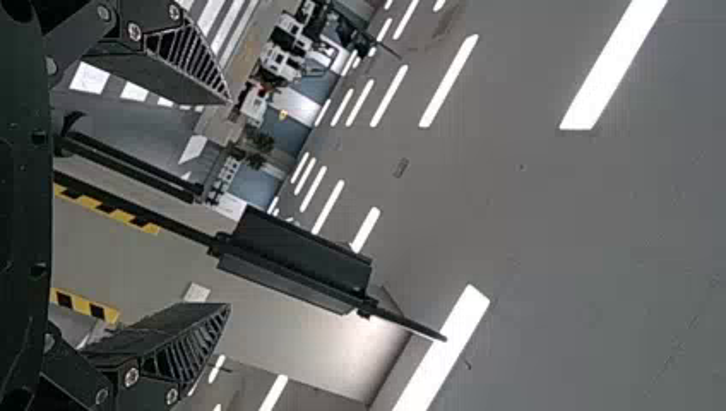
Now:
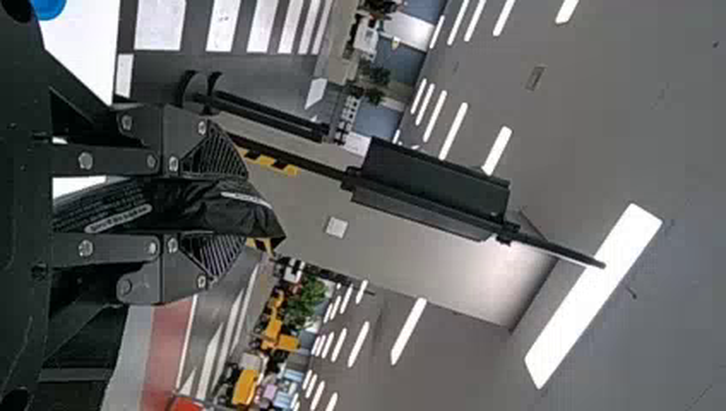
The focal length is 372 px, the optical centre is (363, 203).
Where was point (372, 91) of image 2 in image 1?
[254, 156]
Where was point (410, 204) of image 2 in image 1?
[277, 275]
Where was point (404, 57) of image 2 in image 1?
[290, 129]
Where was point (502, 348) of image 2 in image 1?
out of view
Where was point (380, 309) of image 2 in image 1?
[236, 388]
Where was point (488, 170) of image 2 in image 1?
[357, 246]
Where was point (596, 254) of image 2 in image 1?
[441, 329]
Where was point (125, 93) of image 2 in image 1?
out of view
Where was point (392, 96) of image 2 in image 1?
[274, 164]
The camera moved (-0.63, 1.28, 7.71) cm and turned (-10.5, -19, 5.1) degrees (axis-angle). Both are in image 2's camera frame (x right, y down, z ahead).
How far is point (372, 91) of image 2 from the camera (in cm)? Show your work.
In image 1: (254, 156)
Lens distortion: small
With the camera's turn undone = (254, 156) rotated by (10.5, 19, -5.1) degrees = (372, 92)
Disparity in y = 92 - 91 = 1 px, too small to triangulate
Estimated depth ≈ 1219.1 cm
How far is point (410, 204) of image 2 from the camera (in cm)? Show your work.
In image 1: (277, 275)
Lens distortion: small
With the camera's turn undone = (277, 275) rotated by (10.5, 19, -5.1) degrees = (406, 206)
Disparity in x = 406 - 410 = -4 px, too small to triangulate
Estimated depth ≈ 165.9 cm
